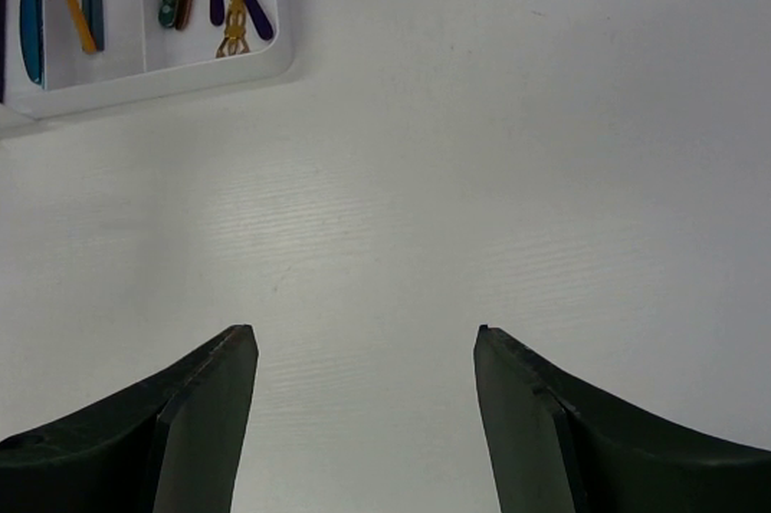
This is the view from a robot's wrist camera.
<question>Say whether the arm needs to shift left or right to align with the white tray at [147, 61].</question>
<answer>Left</answer>
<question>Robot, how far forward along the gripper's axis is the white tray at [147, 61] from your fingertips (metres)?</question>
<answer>0.300 m</answer>
